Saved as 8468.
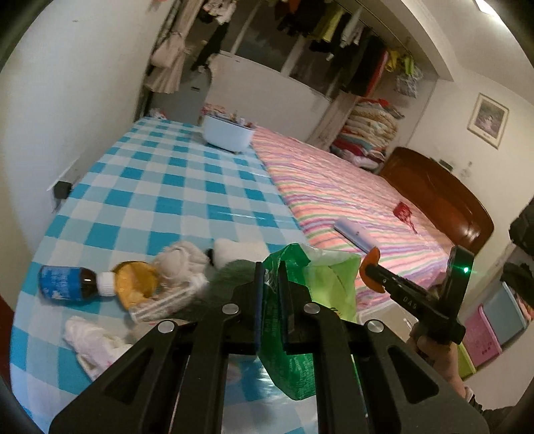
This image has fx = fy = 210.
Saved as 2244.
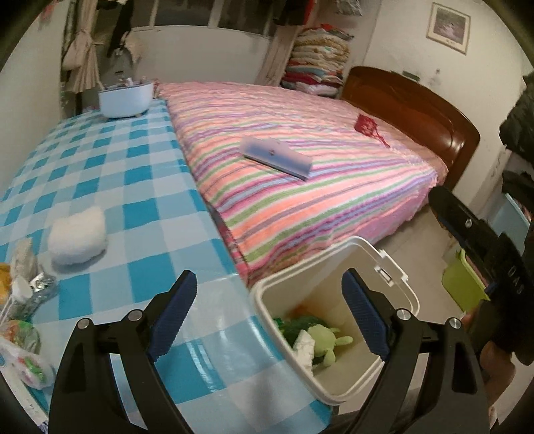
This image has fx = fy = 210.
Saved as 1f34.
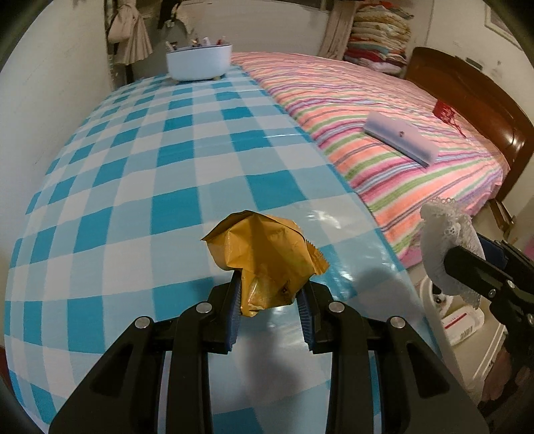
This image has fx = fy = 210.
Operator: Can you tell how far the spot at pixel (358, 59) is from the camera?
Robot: Depth: 1.709 metres.
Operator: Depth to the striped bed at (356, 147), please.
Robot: Roughly 0.308 metres from the viewpoint.
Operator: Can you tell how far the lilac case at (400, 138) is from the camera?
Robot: 0.282 metres from the camera.
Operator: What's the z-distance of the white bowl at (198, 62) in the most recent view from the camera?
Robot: The camera is 0.431 metres from the white bowl at (198, 62) in the most recent view.
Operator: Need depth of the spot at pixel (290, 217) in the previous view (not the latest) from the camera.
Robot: The camera is 0.328 metres from the spot at pixel (290, 217) in the previous view (not the latest).
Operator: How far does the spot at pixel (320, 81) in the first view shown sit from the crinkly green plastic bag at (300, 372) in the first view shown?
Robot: Just about 3.200 metres.
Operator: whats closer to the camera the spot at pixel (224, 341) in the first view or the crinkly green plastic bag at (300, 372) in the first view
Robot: Should be the spot at pixel (224, 341) in the first view.
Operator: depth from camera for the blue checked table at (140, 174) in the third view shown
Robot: Estimated at 0.229 metres.
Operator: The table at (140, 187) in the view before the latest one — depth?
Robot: 0.293 metres.
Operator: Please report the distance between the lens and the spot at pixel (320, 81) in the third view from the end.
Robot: Depth: 2.402 metres.
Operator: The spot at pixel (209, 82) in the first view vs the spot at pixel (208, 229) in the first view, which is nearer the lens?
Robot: The spot at pixel (208, 229) in the first view is nearer the lens.
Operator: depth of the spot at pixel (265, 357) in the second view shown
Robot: 0.162 metres.
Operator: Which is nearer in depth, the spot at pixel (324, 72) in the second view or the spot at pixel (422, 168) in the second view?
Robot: The nearer one is the spot at pixel (422, 168) in the second view.
